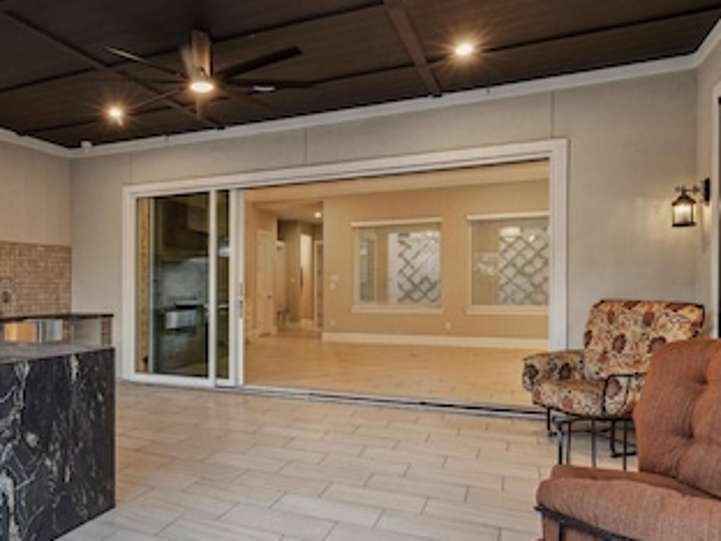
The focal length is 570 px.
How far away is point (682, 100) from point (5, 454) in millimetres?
5415

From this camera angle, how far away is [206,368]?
6.30 metres

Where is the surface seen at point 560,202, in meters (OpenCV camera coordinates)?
(1.61, -0.57, 5.48)

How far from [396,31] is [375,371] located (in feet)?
15.1

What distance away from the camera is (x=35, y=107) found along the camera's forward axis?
5.07 m

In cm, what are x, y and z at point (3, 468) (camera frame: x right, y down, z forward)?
(-148, 83, 208)

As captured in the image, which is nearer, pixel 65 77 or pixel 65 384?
pixel 65 384

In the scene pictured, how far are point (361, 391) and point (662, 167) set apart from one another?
3241mm

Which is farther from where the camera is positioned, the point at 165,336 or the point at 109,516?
the point at 165,336

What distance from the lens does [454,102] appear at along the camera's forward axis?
5.69 metres

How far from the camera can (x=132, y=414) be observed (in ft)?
15.7

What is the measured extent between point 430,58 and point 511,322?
702 centimetres

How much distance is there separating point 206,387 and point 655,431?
4789 millimetres

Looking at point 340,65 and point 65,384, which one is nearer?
point 65,384

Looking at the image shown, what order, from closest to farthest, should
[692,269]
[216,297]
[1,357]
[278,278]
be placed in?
[1,357]
[692,269]
[216,297]
[278,278]

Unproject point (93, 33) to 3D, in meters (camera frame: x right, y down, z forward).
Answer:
(-1.87, -1.65, 3.72)

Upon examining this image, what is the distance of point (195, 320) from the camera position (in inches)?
253

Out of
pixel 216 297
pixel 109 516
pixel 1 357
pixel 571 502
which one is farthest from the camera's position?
pixel 216 297

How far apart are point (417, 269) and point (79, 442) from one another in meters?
9.34

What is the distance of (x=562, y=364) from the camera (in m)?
4.89

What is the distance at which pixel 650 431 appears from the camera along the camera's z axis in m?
2.40

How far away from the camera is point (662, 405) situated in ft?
7.86

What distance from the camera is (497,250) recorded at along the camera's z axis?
11.2 metres
